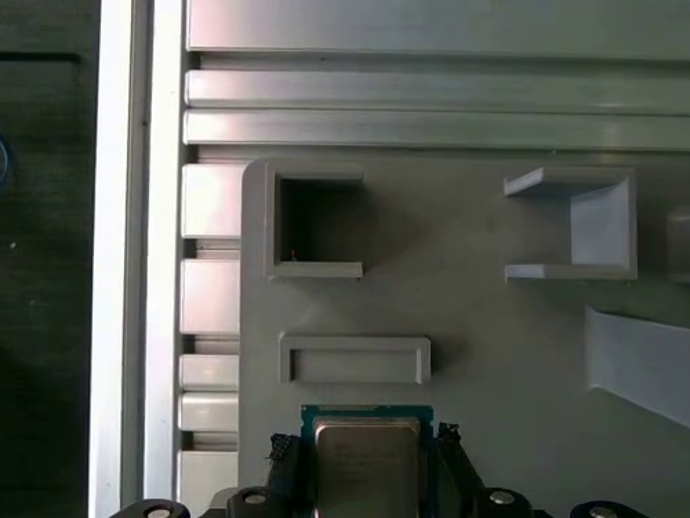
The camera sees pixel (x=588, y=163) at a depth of 9.1 in.
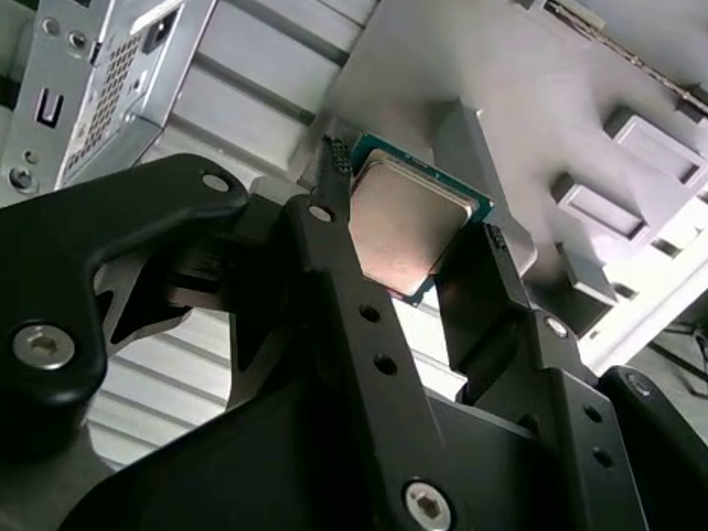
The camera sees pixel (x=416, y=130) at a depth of 13.3 in.
